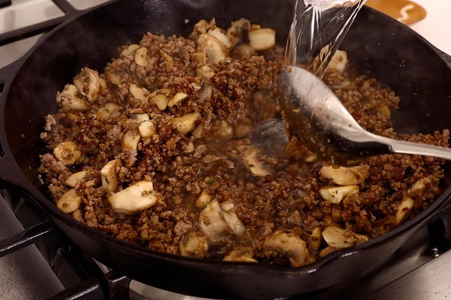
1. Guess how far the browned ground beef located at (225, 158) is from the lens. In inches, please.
The browned ground beef located at (225, 158) lies at roughly 21in from the camera.
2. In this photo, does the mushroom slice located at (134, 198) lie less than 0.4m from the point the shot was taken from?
No
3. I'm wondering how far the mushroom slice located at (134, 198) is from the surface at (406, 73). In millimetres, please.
The actual distance between the surface at (406, 73) and the mushroom slice located at (134, 198) is close to 233mm.
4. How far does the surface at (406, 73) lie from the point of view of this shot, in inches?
Relative to the camera, the surface at (406, 73) sits at a depth of 22in.
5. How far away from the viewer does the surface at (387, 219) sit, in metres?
The surface at (387, 219) sits 0.47m from the camera.
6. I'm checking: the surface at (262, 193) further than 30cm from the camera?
Yes
